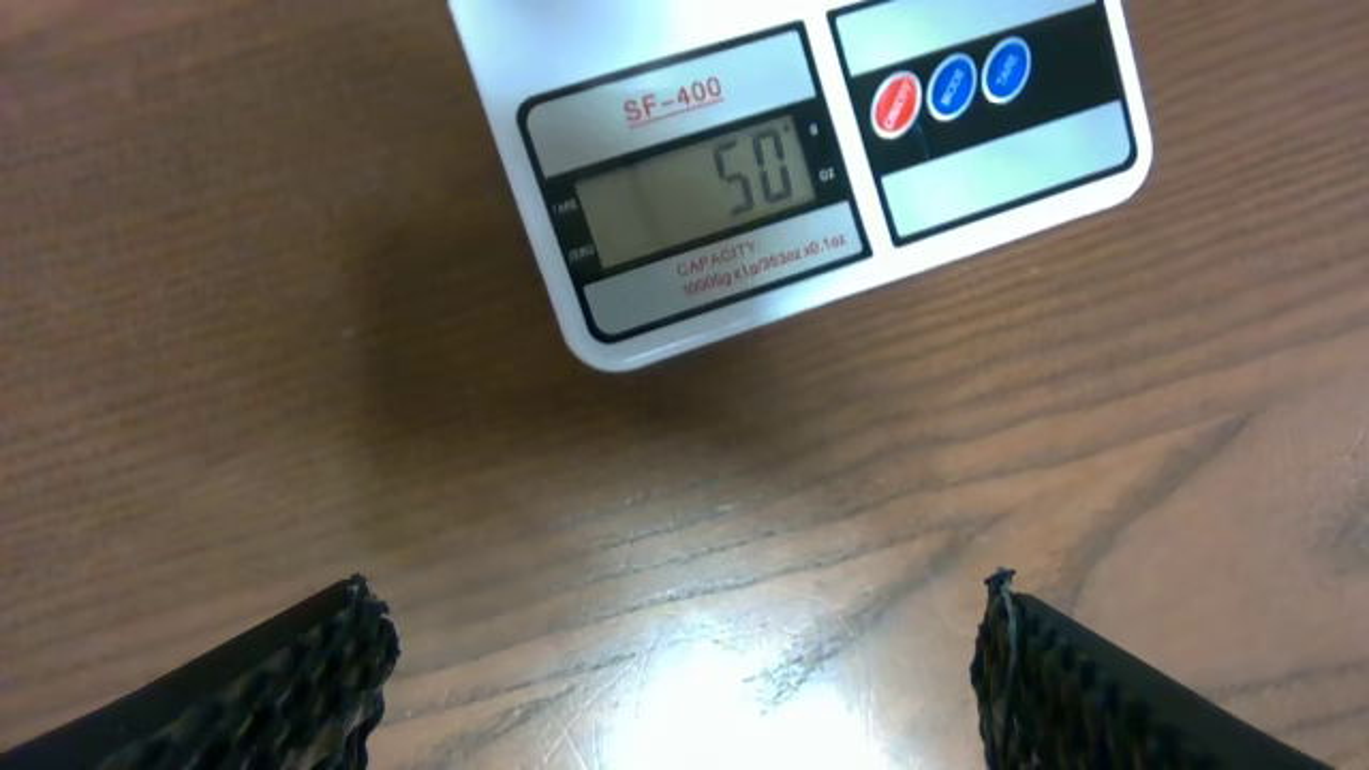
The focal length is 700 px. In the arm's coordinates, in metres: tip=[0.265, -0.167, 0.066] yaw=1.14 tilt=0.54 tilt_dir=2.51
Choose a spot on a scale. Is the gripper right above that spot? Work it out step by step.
Scale: pixel (766, 152)
Where the gripper would land: (650, 547)
Gap right in the picture ≈ 0.024 m
Gap up in the picture ≈ 0.090 m
Picture right, in the arm's axes = (cos(yaw), sin(yaw)) = (cos(1.14), sin(1.14)) = (0.418, 0.909)
Picture up, in the arm's axes = (-sin(yaw), cos(yaw)) = (-0.909, 0.418)
Move = gap right · picture right + gap up · picture up = 0.024 · (0.418, 0.909) + 0.090 · (-0.909, 0.418) = (-0.072, 0.059) m
Target = tip + move = (0.265, -0.167) + (-0.072, 0.059) = (0.193, -0.108) m
Distance to move = √((-0.072)² + 0.059²) = 0.093 m
Lined up (within 0.02 m)? 0.093 ≥ 0.02, so no
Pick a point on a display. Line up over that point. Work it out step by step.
Display: pixel (730, 180)
Where the gripper would land: (650, 547)
Gap right in the picture ≈ 0.016 m
Gap up in the picture ≈ 0.083 m
Picture right, in the arm's axes = (cos(yaw), sin(yaw)) = (cos(1.14), sin(1.14)) = (0.418, 0.909)
Picture up, in the arm's axes = (-sin(yaw), cos(yaw)) = (-0.909, 0.418)
Move = gap right · picture right + gap up · picture up = 0.016 · (0.418, 0.909) + 0.083 · (-0.909, 0.418) = (-0.069, 0.049) m
Target = tip + move = (0.265, -0.167) + (-0.069, 0.049) = (0.196, -0.118) m
Distance to move = √((-0.069)² + 0.049²) = 0.085 m
Lined up already (within 0.02 m)? 0.085 ≥ 0.02, so no
